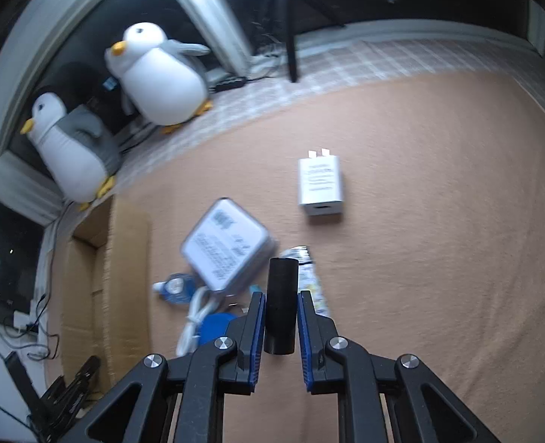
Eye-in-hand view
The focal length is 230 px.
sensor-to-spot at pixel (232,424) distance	0.148m
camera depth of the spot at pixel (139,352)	0.184m
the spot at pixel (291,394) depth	0.147m
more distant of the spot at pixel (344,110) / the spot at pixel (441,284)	the spot at pixel (344,110)
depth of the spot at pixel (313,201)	0.184m
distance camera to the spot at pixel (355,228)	0.185m
